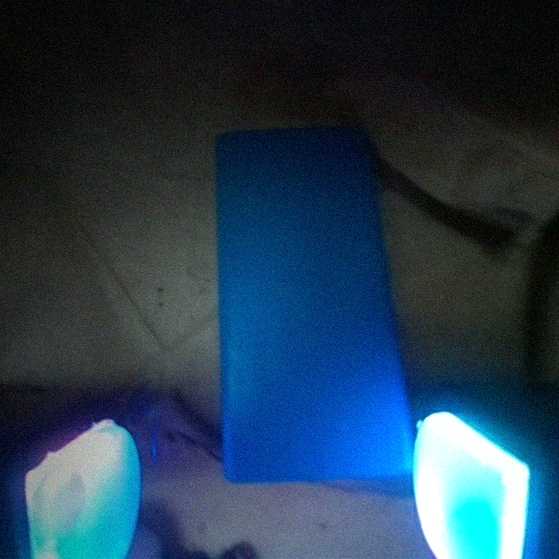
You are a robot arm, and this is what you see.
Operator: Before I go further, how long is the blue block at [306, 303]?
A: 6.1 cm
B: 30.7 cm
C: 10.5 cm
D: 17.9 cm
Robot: A: 6.1 cm
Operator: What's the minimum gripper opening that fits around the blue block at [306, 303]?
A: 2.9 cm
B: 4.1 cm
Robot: A: 2.9 cm
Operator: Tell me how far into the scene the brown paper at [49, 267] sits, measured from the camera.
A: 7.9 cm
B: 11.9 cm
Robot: A: 7.9 cm
